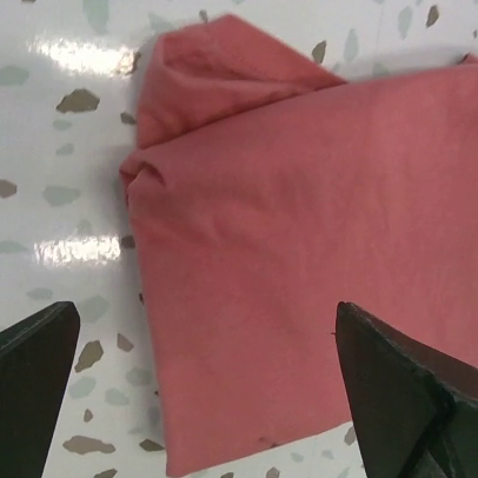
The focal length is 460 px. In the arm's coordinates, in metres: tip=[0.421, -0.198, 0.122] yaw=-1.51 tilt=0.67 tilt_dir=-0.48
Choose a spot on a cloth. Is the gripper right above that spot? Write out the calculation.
Cloth: at (294, 190)
Where the gripper would land: (150, 246)
Error right in the image: about 0.072 m
Error up in the image: about 0.024 m
Image right, in the arm's axes = (cos(yaw), sin(yaw)) = (cos(-1.51), sin(-1.51)) = (0.061, -0.998)
Image up, in the arm's axes = (-sin(yaw), cos(yaw)) = (0.998, 0.061)
Move = error right * image right + error up * image up = 0.072 * (0.061, -0.998) + 0.024 * (0.998, 0.061) = (0.028, -0.070) m
Target = tip + move = (0.421, -0.198) + (0.028, -0.070) = (0.449, -0.268) m
Length of the move = sqrt(0.028^2 + (-0.070)^2) = 0.075 m
Lined up (within 0.02 m)? 0.075 >= 0.02, so no
